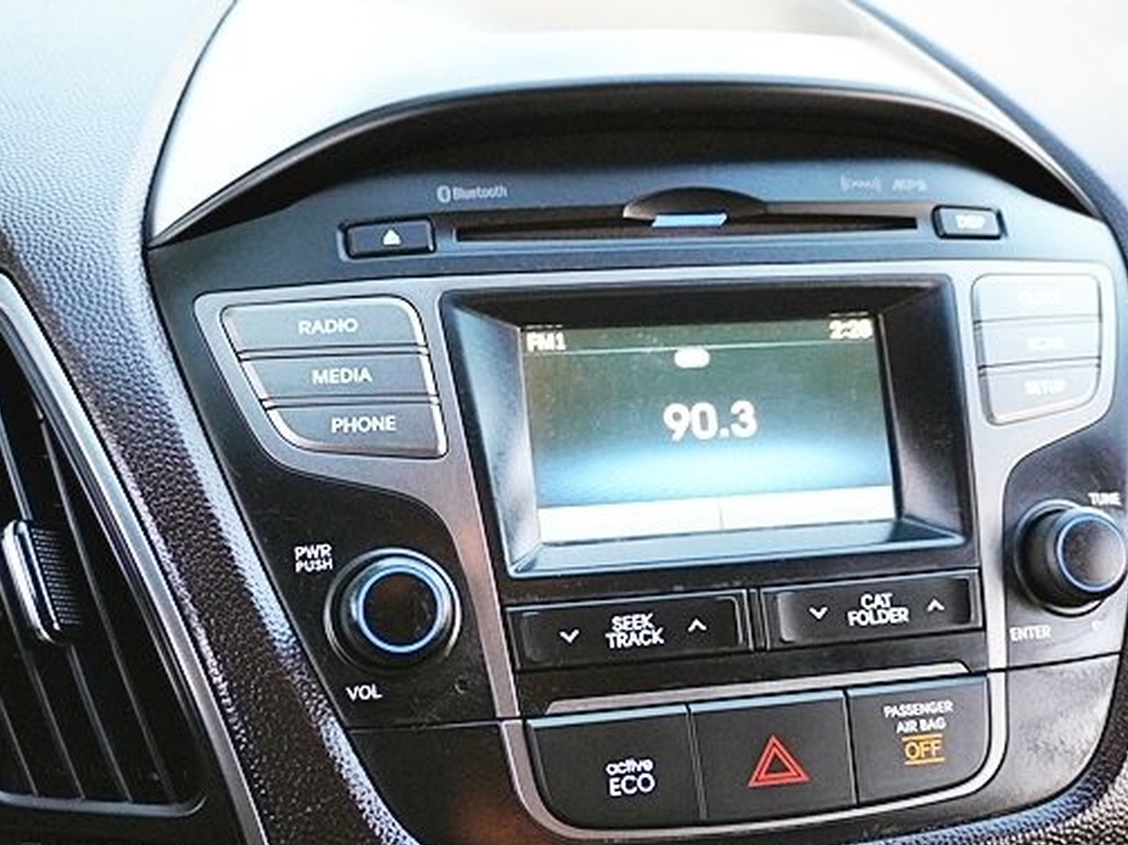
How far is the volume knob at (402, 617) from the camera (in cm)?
39.1
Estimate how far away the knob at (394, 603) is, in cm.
39.1
